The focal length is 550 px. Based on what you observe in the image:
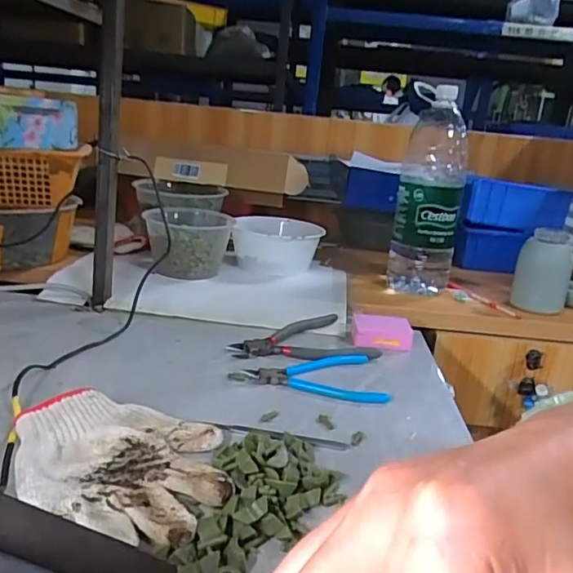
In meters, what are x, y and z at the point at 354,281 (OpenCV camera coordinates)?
(0.117, -0.009, 0.938)

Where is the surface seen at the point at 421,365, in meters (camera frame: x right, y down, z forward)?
(0.167, 0.097, 0.675)

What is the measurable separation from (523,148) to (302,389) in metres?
0.972

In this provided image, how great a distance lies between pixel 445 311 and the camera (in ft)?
2.748

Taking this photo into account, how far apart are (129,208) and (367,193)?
0.478 metres

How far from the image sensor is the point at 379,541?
6.12 inches

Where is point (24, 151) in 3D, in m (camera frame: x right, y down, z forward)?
(-0.371, -0.191, 0.773)

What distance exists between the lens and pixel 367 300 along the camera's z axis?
0.847m

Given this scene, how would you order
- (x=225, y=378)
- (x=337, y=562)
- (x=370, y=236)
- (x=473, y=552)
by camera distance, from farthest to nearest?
1. (x=370, y=236)
2. (x=225, y=378)
3. (x=337, y=562)
4. (x=473, y=552)

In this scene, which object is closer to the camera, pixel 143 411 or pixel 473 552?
pixel 473 552

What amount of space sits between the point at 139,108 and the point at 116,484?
117.6 centimetres

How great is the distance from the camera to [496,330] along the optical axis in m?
0.821

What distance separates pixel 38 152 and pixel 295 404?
1.755 feet

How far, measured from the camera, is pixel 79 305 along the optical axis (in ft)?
2.502

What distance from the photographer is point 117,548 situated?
0.249 metres

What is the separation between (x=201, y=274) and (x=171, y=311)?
0.118 m

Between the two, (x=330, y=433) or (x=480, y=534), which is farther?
(x=330, y=433)

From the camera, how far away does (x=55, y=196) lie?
2.718 ft

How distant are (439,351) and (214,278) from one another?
1.204 ft

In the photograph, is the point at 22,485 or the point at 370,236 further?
the point at 370,236

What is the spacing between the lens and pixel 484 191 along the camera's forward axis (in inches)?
40.00

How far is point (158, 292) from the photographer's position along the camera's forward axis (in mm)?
800

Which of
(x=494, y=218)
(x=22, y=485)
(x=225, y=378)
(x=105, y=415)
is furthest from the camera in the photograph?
(x=494, y=218)
